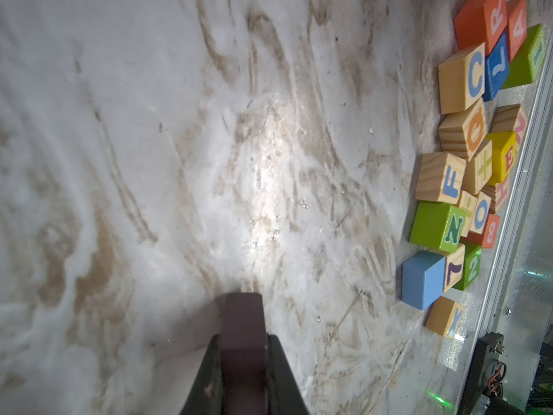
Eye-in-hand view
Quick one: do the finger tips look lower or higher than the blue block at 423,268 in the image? lower
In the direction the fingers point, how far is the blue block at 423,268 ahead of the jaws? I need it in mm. 64
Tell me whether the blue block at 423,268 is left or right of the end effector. right
